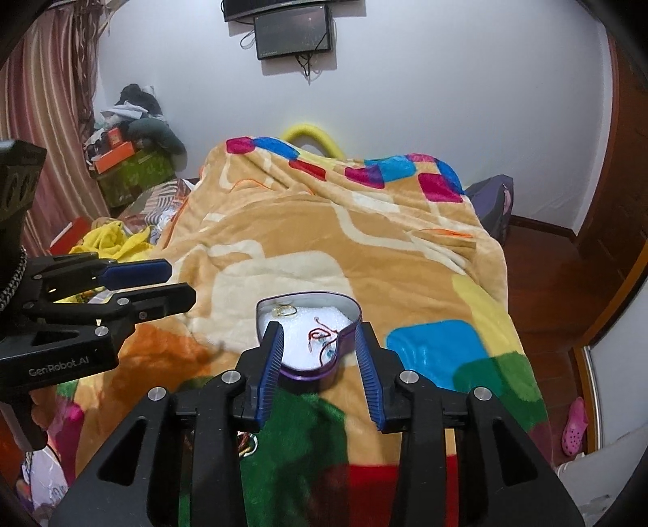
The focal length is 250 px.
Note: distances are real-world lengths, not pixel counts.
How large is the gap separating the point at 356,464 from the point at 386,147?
55.97 inches

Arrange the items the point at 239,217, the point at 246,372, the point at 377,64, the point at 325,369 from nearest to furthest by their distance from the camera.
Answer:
the point at 246,372
the point at 325,369
the point at 239,217
the point at 377,64

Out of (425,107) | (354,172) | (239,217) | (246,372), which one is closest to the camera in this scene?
(246,372)

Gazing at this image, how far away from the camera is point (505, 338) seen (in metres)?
0.218

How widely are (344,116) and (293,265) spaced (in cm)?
119.8

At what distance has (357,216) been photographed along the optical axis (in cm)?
37.7

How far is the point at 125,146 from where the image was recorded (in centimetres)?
105.5

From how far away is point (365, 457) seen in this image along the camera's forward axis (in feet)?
0.468

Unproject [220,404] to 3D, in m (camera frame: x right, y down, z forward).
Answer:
(-0.028, 0.040, 0.062)

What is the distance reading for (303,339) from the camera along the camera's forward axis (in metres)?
0.215

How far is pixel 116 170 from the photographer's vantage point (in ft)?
3.681

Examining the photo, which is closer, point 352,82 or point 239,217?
point 239,217

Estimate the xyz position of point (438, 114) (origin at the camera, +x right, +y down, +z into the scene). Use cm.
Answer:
(65.3, -81.6, 103.1)

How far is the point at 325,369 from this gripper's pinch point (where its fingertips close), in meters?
0.065

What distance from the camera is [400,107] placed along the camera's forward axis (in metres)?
1.064

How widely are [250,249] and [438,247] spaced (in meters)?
0.299

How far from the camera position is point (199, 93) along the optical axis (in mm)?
1168

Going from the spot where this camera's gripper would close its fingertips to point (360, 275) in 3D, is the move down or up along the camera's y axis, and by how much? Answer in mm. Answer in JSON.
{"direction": "up", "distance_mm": 27}

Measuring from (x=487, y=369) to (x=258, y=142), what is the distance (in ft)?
2.480

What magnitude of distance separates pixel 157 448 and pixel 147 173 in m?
1.788

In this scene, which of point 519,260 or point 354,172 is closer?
point 354,172

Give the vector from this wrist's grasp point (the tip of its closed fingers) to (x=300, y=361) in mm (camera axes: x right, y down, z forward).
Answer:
(-13, 37, 58)

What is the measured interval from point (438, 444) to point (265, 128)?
156.1 cm

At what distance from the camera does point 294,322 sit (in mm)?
237

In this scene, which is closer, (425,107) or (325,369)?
(325,369)

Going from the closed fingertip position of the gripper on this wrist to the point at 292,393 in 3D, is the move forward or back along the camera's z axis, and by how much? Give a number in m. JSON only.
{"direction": "forward", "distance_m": 0.063}

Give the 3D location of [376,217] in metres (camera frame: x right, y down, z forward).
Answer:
(0.099, -0.083, 0.394)
